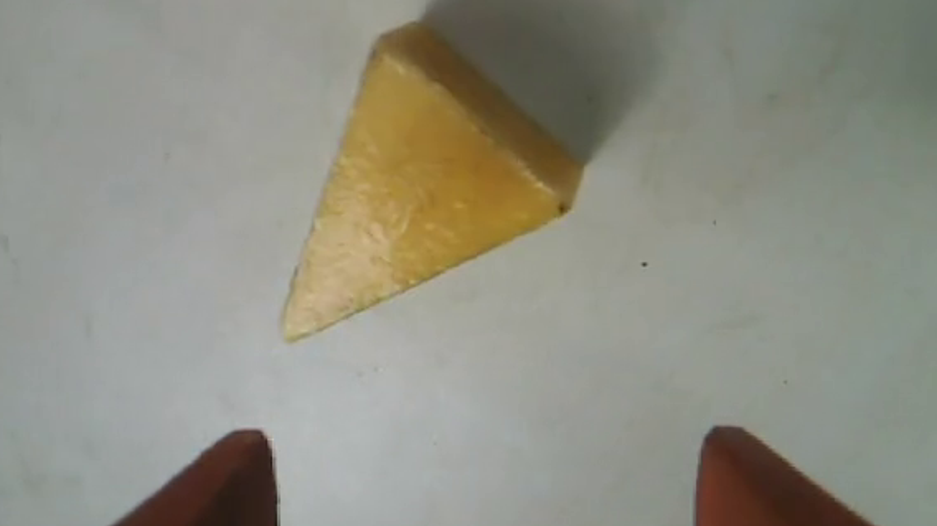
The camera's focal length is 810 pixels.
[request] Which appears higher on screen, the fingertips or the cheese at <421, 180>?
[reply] In the picture, the cheese at <421, 180> appears higher than the fingertips.
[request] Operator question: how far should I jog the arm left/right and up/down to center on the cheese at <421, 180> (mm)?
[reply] 12 millimeters to the left and 34 millimeters up should do it.
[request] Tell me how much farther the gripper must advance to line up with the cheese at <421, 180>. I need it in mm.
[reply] Approx. 53 millimeters.
